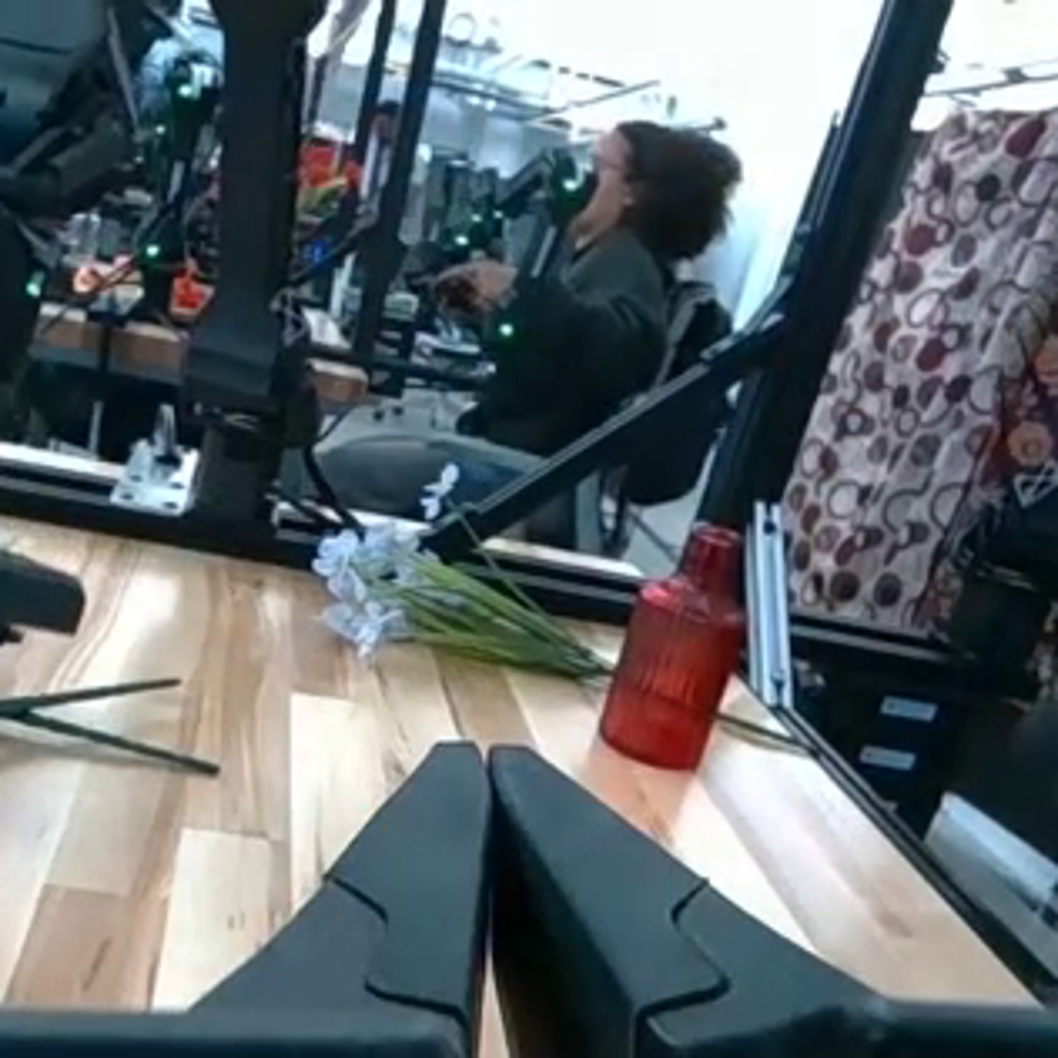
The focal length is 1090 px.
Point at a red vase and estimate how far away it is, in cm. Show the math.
Position in the image: (681, 651)
Endpoints: (647, 763), (719, 525)
Apparent size = √((719 − 647)² + (763 − 525)²) = 249 px
Real size ≈ 12.8 cm
Distance = focal length × real size ÷ apparent size = 1090 × 12.8 ÷ 249 = 56.0 cm
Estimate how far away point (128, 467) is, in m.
0.840
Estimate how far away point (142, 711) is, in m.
0.516
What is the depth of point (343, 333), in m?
2.167
